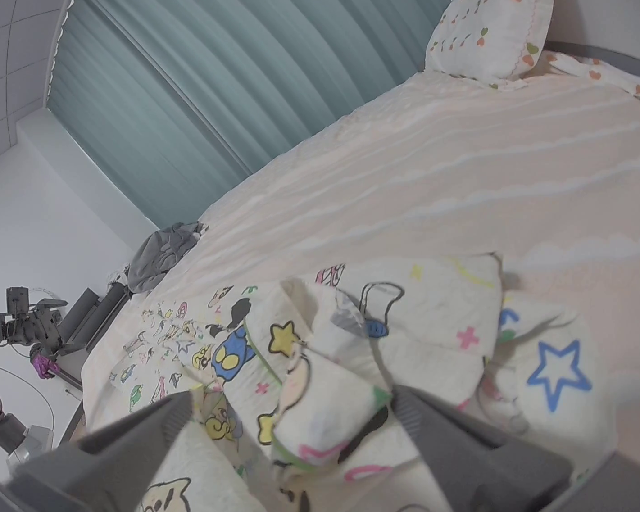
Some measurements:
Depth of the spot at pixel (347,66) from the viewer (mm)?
It's 1123 mm away.
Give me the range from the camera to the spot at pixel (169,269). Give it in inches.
Maybe 31.6 in.
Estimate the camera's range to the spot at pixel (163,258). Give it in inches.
Roughly 31.5 in.
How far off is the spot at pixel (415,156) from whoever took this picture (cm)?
Roughly 28.7 cm.
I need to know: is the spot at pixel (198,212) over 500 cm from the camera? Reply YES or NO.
NO.
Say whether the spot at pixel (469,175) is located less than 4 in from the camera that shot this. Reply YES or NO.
NO.
